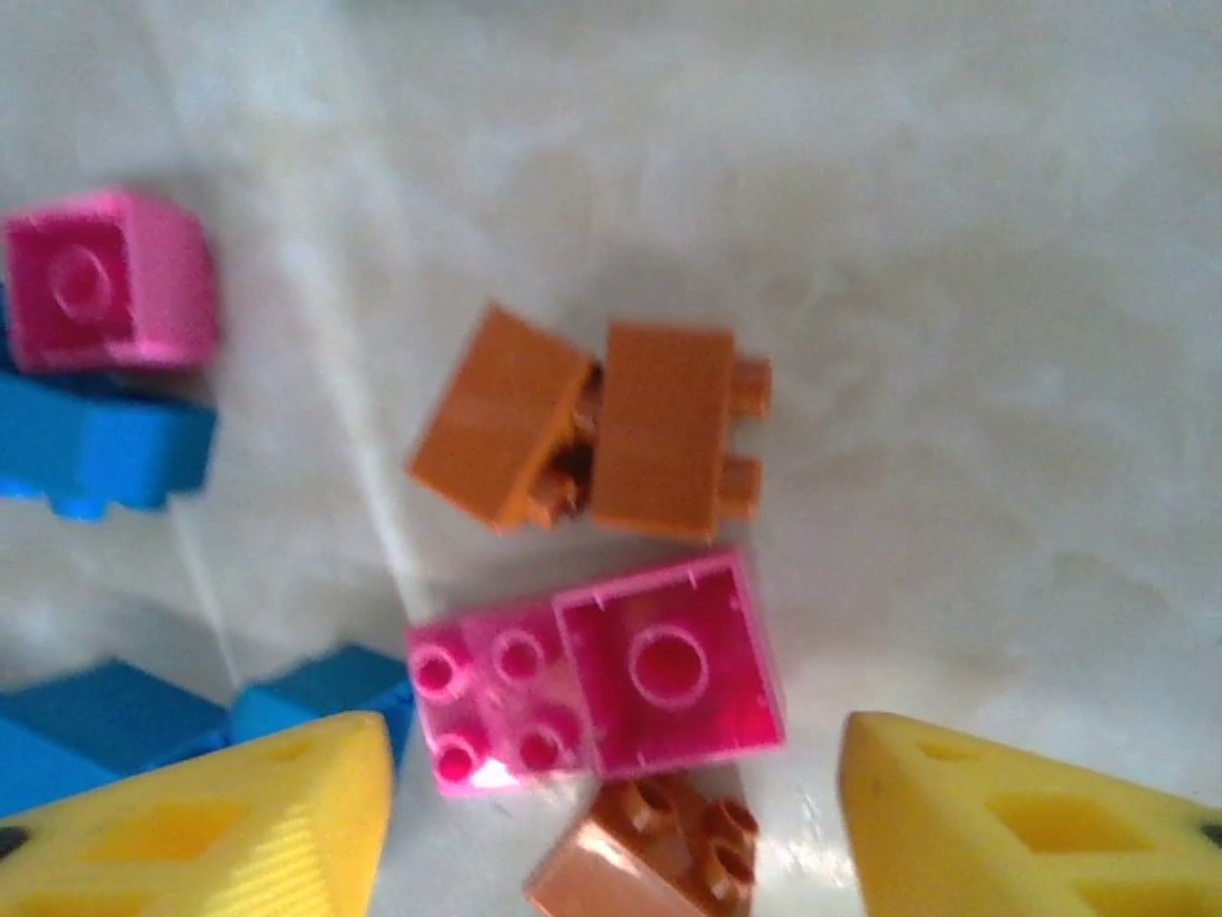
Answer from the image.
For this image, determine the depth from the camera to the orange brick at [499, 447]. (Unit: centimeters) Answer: Around 12 cm.
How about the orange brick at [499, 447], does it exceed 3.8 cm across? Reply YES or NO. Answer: NO.
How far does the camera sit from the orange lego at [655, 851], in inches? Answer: Around 5 in.
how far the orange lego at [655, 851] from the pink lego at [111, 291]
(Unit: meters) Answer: It's about 0.14 m.
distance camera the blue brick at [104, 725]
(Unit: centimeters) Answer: The blue brick at [104, 725] sits about 15 cm away.
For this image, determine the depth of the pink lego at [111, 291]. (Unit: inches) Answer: 6 in.
